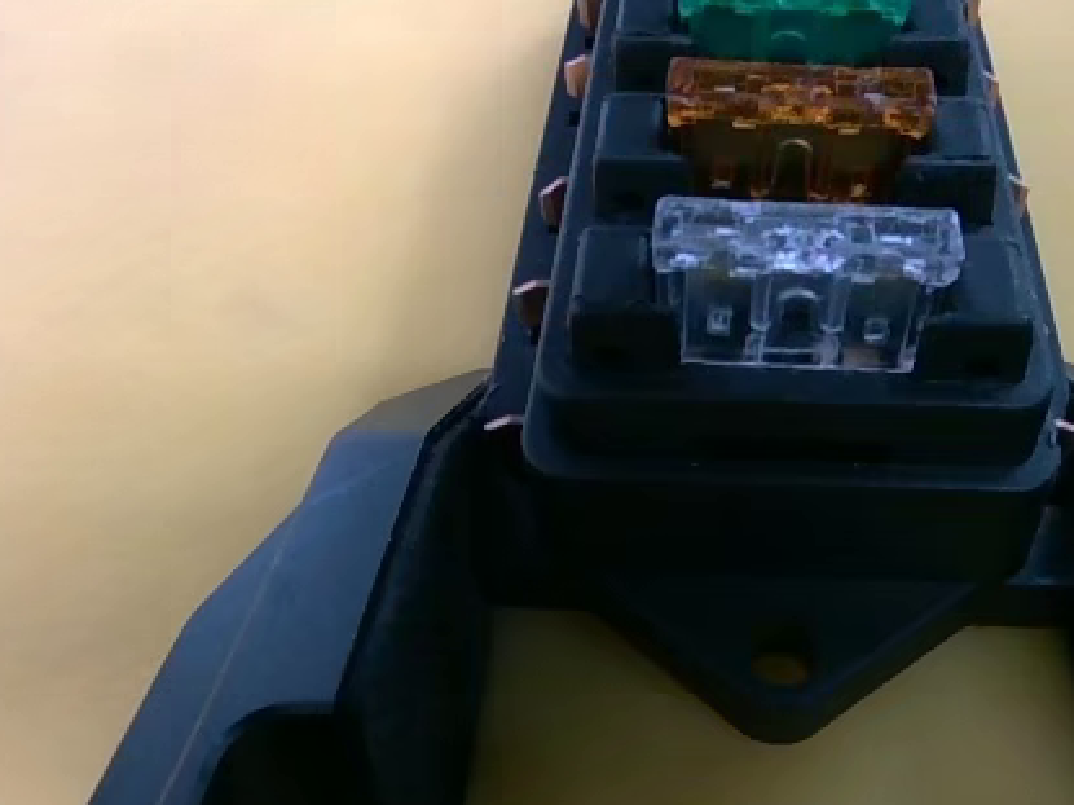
Which border of the frame, right or left, lies nearest the small purplish blade-type fuse at 767,280? Return JSON.
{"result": "right"}
Which way should the small purplish blade-type fuse at 767,280 be pushed to move it toward the middle of the photo, left or right? Return JSON.
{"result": "left"}
